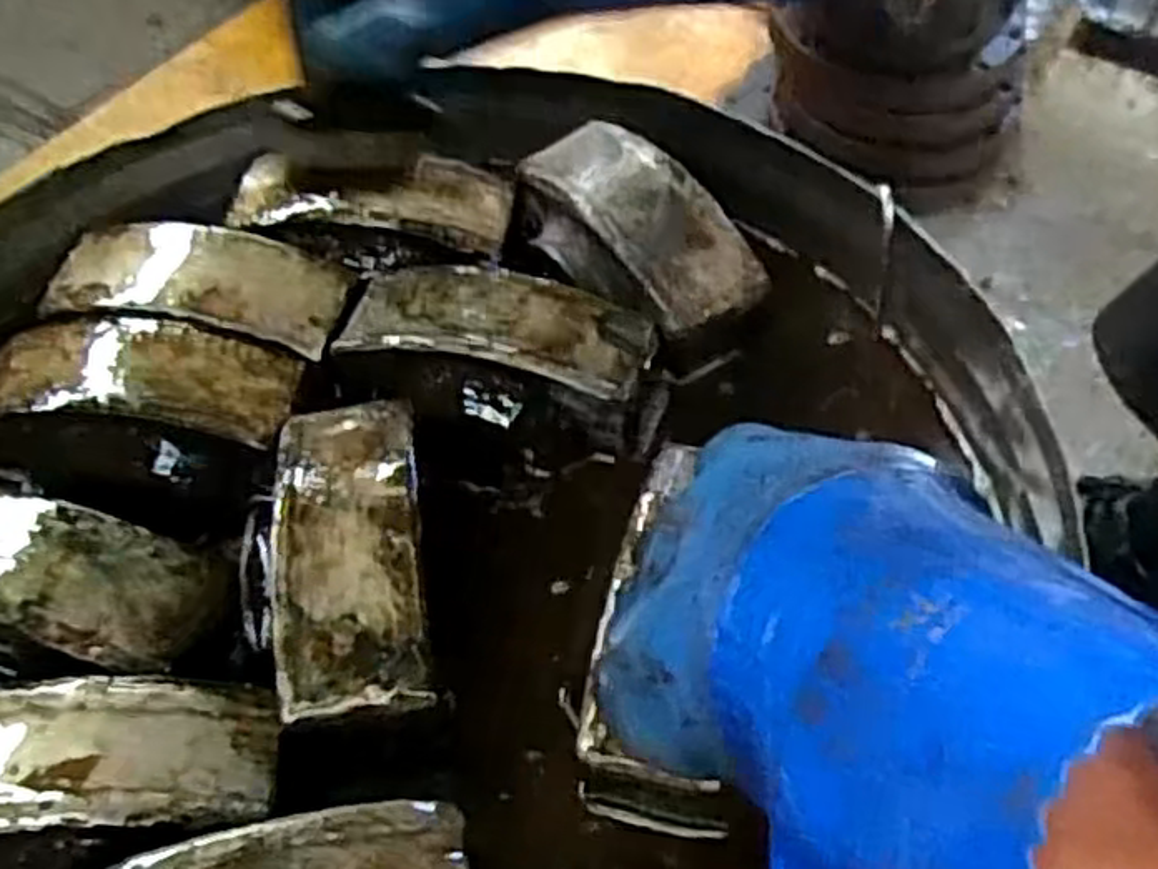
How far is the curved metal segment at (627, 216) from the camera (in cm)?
57.0
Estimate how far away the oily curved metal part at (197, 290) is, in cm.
55.6
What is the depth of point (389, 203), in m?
0.57
